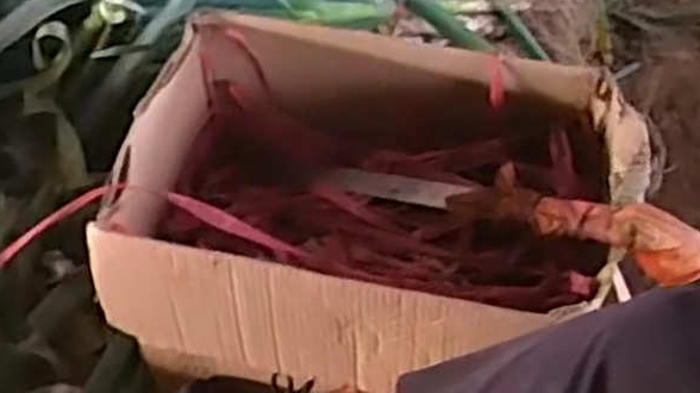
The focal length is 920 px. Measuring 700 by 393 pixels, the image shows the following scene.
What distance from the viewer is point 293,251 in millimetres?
833

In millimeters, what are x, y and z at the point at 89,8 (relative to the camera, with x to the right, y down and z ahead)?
(-268, -194, 970)

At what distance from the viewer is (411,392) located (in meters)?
0.71

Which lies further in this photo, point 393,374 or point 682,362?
point 393,374

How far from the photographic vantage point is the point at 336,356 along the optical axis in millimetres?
762

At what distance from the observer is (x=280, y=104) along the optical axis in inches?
38.37

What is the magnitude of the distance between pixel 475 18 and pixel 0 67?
22.05 inches

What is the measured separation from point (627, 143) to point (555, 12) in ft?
1.43

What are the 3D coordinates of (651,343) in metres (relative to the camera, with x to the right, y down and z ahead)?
(0.172, 0.084, 0.520)

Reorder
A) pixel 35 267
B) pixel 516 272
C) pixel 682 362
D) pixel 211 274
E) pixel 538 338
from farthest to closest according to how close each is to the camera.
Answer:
pixel 35 267
pixel 516 272
pixel 211 274
pixel 538 338
pixel 682 362

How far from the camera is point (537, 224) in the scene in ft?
2.57

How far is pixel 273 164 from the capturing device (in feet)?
3.32

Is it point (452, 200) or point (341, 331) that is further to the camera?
point (452, 200)

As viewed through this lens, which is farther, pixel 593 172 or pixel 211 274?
pixel 593 172

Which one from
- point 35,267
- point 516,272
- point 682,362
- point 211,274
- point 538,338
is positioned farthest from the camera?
point 35,267

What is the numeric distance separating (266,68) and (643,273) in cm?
43.2

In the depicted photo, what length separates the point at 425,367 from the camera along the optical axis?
2.407 feet

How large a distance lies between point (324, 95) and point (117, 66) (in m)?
0.23

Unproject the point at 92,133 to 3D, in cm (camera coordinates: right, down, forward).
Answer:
(-28.2, -6.8, 102.7)

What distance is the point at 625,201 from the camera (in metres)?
0.79

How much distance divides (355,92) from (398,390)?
1.111 ft

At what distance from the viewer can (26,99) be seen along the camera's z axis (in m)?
1.03

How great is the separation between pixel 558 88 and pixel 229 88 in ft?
1.12
